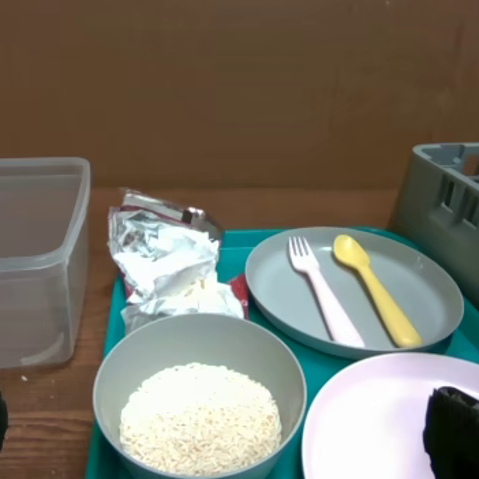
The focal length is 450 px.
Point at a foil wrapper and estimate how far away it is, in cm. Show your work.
Pixel: (165, 238)
Opposite edges: (119, 267), (218, 247)
Size in the image = √((218 - 119)² + (267 - 247)²) = 101 px
Actual size ≈ 8.6 cm
Distance from the camera = focal length × actual size / size in the image = 450 × 8.6 / 101 = 38.3 cm
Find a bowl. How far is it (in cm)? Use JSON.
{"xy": [205, 339], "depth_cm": 30.3}
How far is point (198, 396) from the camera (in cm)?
28.2
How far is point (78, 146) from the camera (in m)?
0.60
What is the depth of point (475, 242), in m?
0.39
